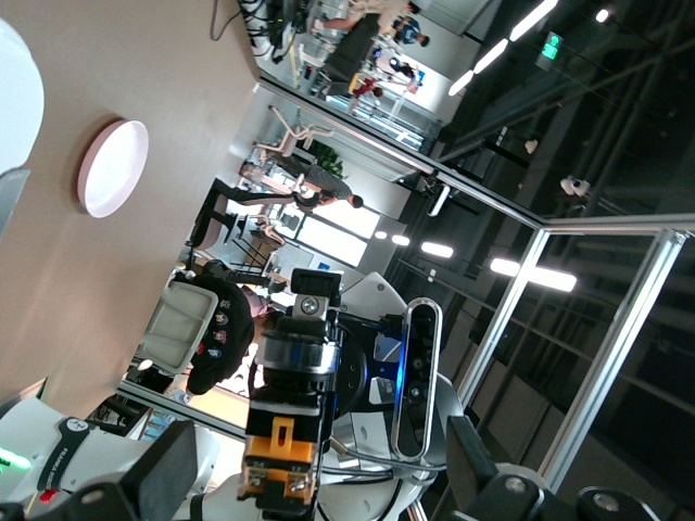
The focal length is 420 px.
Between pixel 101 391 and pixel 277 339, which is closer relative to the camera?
pixel 277 339

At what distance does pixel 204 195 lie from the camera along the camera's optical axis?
142.4cm

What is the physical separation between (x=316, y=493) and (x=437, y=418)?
16.7cm

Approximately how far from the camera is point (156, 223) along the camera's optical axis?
43.64 inches

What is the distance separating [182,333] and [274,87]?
105.0 centimetres

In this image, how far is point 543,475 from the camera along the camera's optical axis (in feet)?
3.51

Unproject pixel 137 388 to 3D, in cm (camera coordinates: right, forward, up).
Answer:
(-72.9, 142.6, -41.9)

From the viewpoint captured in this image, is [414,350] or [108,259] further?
[108,259]

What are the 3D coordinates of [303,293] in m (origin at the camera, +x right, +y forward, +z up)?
(-0.029, 0.260, -0.017)

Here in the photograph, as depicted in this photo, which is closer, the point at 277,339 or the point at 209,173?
the point at 277,339

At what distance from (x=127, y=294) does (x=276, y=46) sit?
0.86 m

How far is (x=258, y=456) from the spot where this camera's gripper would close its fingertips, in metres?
0.08

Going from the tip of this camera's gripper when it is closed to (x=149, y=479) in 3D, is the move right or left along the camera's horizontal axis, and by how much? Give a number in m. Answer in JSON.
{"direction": "left", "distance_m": 0.045}

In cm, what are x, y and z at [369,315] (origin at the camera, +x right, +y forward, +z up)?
(1.4, 32.2, -3.8)

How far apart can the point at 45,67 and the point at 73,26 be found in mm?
65

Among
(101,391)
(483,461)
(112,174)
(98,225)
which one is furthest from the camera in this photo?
(101,391)

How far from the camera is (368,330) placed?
0.30 metres

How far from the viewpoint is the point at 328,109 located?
1.38m

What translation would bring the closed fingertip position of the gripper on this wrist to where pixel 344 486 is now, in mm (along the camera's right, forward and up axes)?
(4, 288, -178)

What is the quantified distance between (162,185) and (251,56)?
0.50 meters

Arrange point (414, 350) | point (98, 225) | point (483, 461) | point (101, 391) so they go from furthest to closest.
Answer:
point (101, 391)
point (98, 225)
point (414, 350)
point (483, 461)

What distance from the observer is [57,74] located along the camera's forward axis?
0.53 meters

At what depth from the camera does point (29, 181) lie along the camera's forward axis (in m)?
0.57

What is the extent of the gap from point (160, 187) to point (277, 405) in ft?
3.10

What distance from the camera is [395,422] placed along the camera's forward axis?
292mm

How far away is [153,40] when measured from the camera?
27.68 inches

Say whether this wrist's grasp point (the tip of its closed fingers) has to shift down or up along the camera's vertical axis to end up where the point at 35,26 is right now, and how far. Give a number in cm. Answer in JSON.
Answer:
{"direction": "up", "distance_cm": 32.6}
